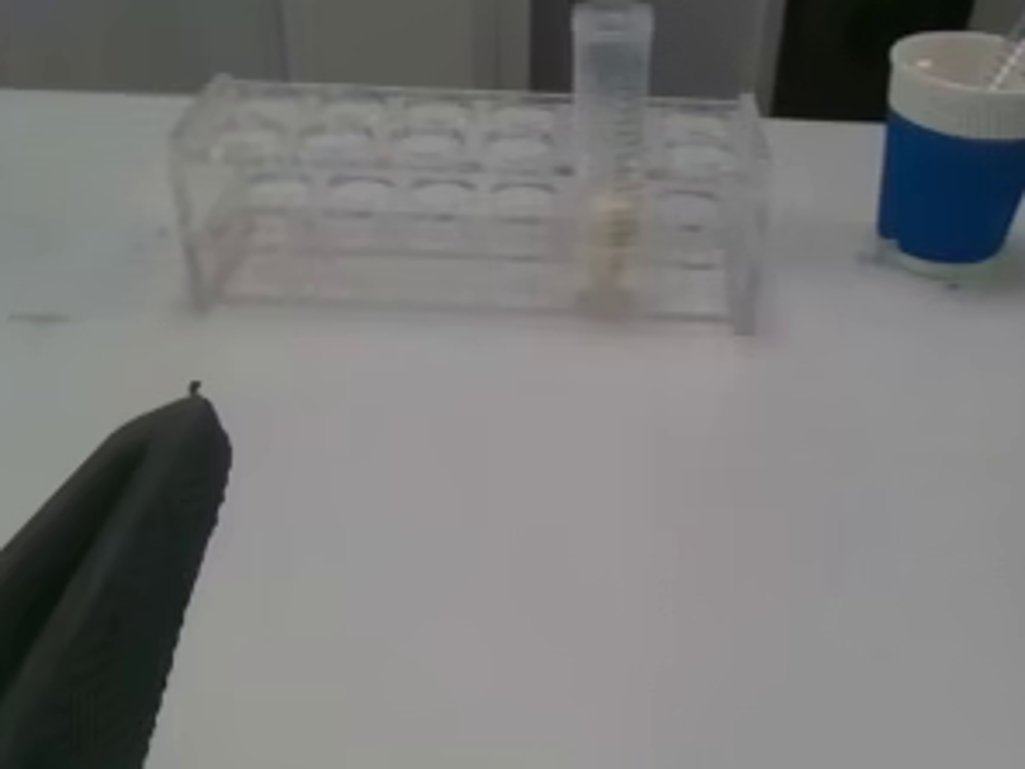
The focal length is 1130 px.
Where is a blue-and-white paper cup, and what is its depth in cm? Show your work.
Location: (964, 133)
Opposite edges: (967, 262), (985, 37)
Span in the image = √((985 − 967)² + (262 − 37)²) = 226 px
Actual span ≈ 10.1 cm
Distance = focal length × actual span ÷ span in the image = 1130 × 10.1 ÷ 226 = 50.5 cm
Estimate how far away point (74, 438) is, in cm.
40.6
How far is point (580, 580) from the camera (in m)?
0.358
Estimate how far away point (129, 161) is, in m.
0.591
